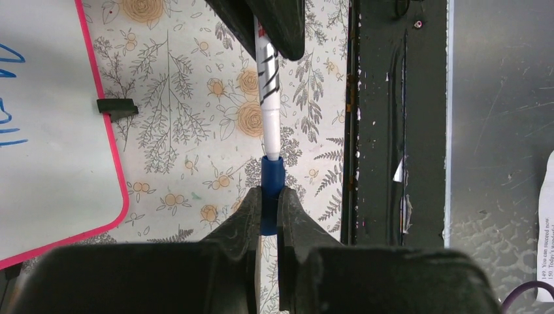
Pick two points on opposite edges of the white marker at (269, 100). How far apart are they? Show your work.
True span ≈ 5.7 cm
Opposite edges: (265, 34), (273, 160)
Span in the image = √((273 - 265)² + (160 - 34)²) = 126 px
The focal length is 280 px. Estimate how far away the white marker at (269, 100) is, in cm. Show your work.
Depth = focal length × true span / span in the image = 280 × 5.7 / 126 = 12.7 cm
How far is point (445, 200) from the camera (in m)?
0.355
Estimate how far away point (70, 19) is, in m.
0.258
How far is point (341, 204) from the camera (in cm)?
33.6
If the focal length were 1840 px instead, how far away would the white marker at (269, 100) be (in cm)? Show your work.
Depth = focal length × true span / span in the image = 1840 × 5.7 / 126 = 83.2 cm
